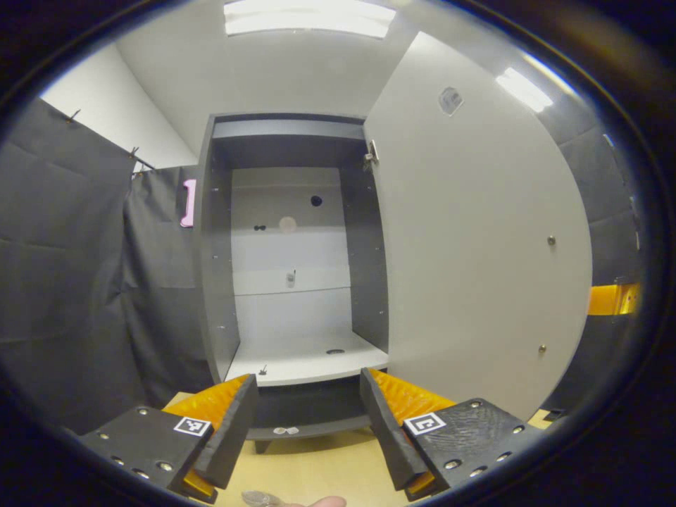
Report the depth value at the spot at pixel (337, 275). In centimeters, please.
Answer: 55.8 cm from the camera.
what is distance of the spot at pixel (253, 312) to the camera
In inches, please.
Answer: Close to 19.1 in.
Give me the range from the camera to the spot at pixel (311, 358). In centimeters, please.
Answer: Maybe 40.1 cm.
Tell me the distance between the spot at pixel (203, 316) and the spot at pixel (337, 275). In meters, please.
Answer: It's about 0.340 m.
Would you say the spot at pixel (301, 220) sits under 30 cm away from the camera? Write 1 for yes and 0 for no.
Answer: 0
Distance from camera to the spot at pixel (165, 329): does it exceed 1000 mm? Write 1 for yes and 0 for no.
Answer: 0
